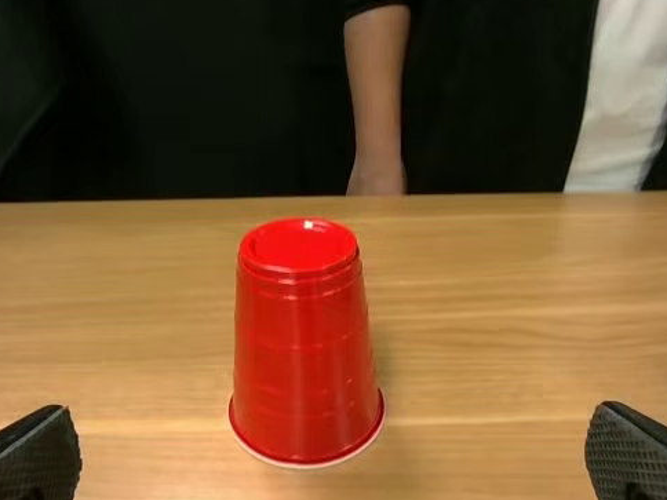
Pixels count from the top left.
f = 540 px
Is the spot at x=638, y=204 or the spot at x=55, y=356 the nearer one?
the spot at x=55, y=356
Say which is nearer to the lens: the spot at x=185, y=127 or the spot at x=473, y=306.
the spot at x=473, y=306
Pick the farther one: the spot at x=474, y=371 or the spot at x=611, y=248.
the spot at x=611, y=248
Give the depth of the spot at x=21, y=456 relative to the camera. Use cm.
6.8 cm
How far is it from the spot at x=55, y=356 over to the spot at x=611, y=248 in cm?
48.6 cm
